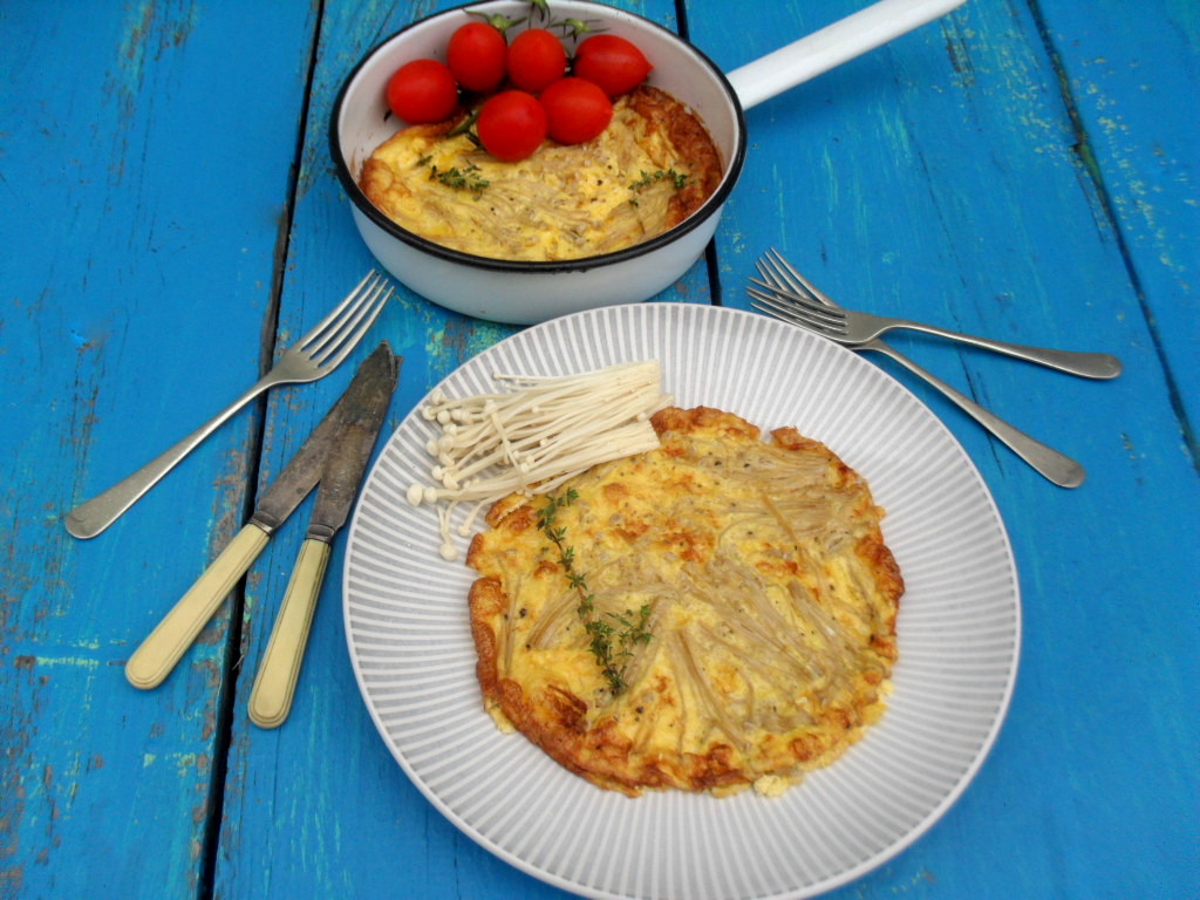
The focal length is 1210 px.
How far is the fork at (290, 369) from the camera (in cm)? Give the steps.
Opposite edges: (78, 539), (391, 288)
Actual size across the view ≈ 18.7 cm
Size in pixels = √((391 − 78)² + (539 − 288)²) = 401 px
Distance = focal length × actual size / size in pixels = 1210 × 18.7 / 401 = 56.4 cm
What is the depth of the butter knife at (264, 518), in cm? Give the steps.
Opposite edges: (394, 357), (133, 686)
Actual size across the view ≈ 18.7 cm
Size in pixels = √((394 − 133)² + (686 − 357)²) = 420 px
Distance = focal length × actual size / size in pixels = 1210 × 18.7 / 420 = 53.9 cm
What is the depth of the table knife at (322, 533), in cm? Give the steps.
Opposite edges: (386, 341), (261, 728)
Actual size across the view ≈ 18.0 cm
Size in pixels = √((386 − 261)² + (728 − 341)²) = 407 px
Distance = focal length × actual size / size in pixels = 1210 × 18.0 / 407 = 53.5 cm
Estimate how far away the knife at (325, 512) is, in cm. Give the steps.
Opposite edges: (387, 342), (260, 727)
Actual size across the view ≈ 17.9 cm
Size in pixels = √((387 − 260)² + (727 − 342)²) = 405 px
Distance = focal length × actual size / size in pixels = 1210 × 17.9 / 405 = 53.5 cm
